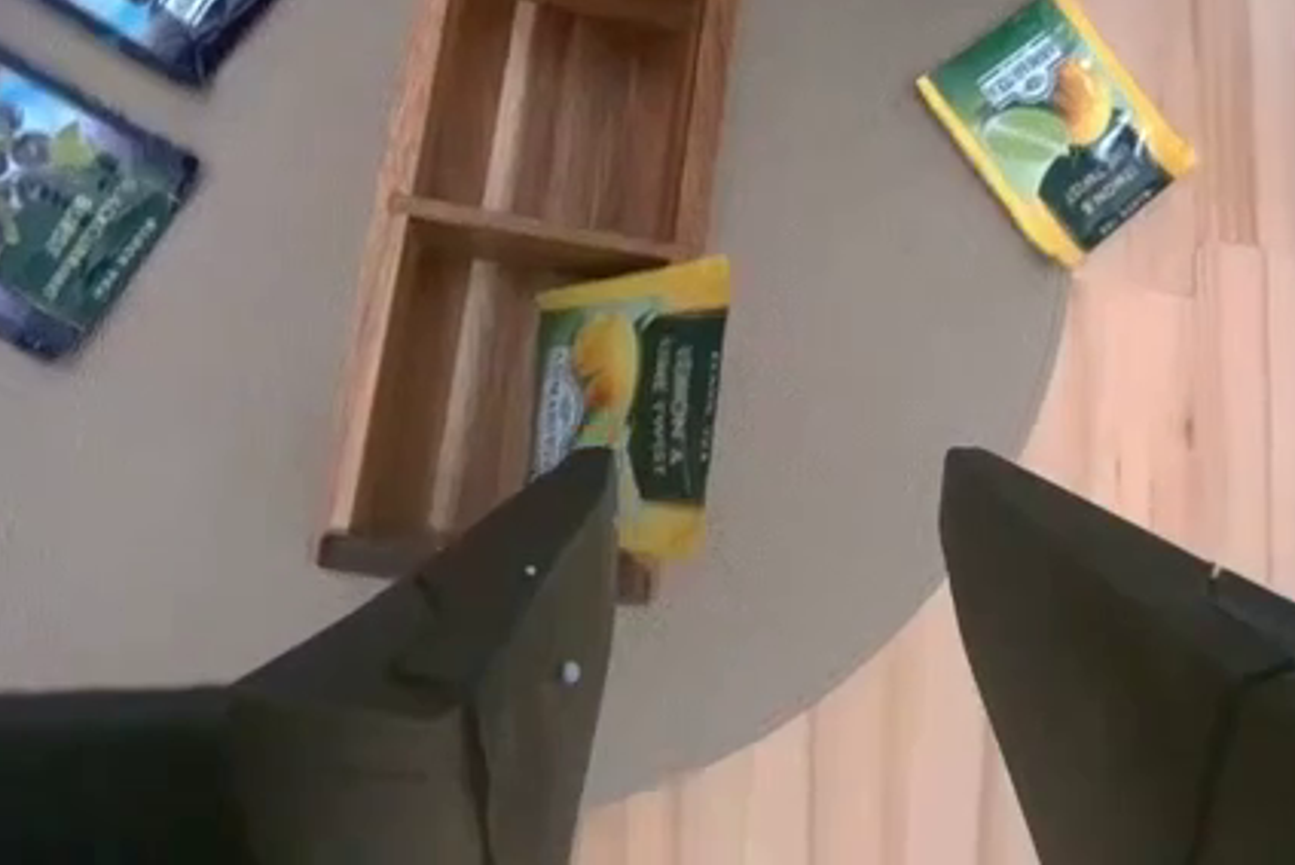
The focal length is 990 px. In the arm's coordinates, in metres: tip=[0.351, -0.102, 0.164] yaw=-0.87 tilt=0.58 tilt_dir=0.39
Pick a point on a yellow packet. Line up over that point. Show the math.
Yellow packet: at (636, 401)
Going straight down, the gripper lands at: (649, 494)
Error right in the picture ≈ -0.003 m
Error up in the picture ≈ 0.022 m
Picture right, in the arm's axes = (cos(yaw), sin(yaw)) = (cos(-0.87), sin(-0.87)) = (0.645, -0.764)
Picture up, in the arm's axes = (-sin(yaw), cos(yaw)) = (0.764, 0.645)
Move = error right × picture right + error up × picture up = -0.003 × (0.645, -0.764) + 0.022 × (0.764, 0.645) = (0.015, 0.016) m
New position = tip + move = (0.351, -0.102) + (0.015, 0.016) = (0.366, -0.086) m
Distance to move = √(0.015² + 0.016²) = 0.022 m
Lined up to begin with (within 0.02 m)? 0.022 ≥ 0.02, so no
